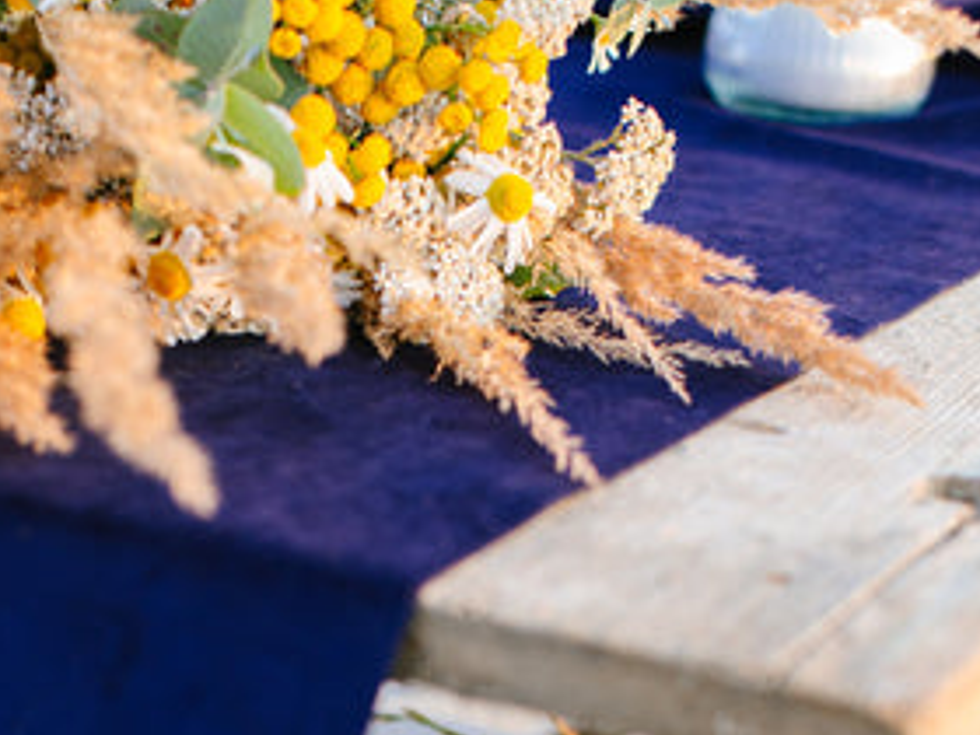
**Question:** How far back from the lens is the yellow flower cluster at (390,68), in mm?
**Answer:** Around 727 mm.

